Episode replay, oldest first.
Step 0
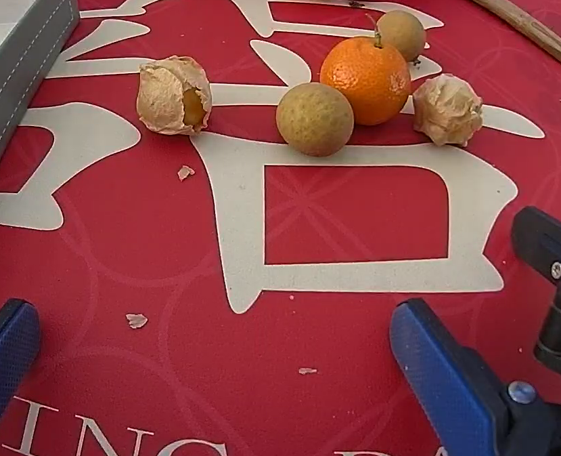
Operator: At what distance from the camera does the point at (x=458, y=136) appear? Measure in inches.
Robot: 6.0 inches
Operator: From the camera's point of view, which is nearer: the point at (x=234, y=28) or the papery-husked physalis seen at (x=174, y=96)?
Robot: The papery-husked physalis seen at (x=174, y=96)
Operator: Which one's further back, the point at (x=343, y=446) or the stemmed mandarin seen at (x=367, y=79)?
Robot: The stemmed mandarin seen at (x=367, y=79)
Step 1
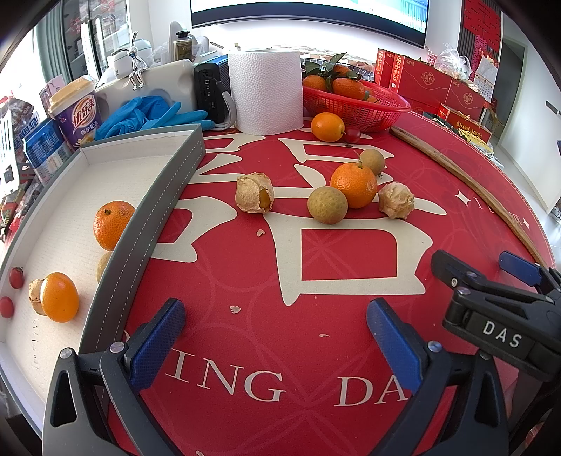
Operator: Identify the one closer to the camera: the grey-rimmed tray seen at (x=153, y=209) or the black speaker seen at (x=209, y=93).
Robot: The grey-rimmed tray
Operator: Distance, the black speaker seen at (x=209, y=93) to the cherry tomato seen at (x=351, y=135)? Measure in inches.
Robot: 6.8 inches
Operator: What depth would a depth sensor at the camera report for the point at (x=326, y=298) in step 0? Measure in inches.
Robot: 4.8 inches
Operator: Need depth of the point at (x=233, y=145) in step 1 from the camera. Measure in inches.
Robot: 8.3 inches
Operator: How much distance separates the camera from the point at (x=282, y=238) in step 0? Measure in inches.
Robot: 5.1 inches
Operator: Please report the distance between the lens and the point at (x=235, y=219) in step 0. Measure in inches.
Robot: 5.2 inches
